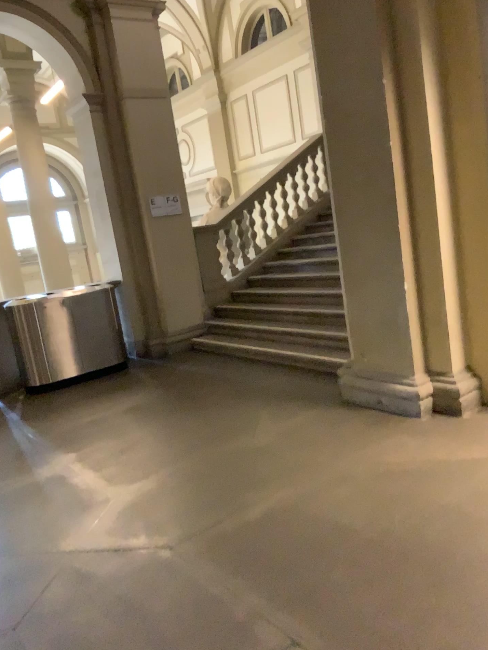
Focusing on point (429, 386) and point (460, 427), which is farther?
point (429, 386)

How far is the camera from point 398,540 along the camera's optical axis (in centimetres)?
235

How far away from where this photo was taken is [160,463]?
11.6 ft

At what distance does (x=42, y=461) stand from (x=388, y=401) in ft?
8.08

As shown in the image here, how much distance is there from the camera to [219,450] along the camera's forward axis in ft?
11.8

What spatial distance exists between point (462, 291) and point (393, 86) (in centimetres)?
138

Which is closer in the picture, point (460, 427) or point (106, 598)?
point (106, 598)

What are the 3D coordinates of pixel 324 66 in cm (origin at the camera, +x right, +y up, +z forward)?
(54, 175, 371)

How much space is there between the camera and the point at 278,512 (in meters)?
2.72

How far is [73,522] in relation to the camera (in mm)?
2943

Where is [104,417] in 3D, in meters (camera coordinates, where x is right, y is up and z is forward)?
(-1.18, -0.78, 4.63)

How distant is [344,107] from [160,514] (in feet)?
9.16

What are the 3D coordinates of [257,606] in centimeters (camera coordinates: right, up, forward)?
(5, -106, 207)

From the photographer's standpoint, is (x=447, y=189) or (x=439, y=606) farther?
(x=447, y=189)

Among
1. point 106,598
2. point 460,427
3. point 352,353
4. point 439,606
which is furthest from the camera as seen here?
point 352,353

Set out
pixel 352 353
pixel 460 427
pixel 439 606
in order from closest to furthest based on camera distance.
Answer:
pixel 439 606 → pixel 460 427 → pixel 352 353

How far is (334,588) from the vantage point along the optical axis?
2106 millimetres

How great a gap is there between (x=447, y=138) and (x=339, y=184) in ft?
2.42

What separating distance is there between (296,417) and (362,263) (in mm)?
1202

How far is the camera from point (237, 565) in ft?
7.67

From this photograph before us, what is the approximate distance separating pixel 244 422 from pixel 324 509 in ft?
4.68

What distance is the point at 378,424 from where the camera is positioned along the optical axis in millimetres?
3647

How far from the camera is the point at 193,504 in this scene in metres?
2.93
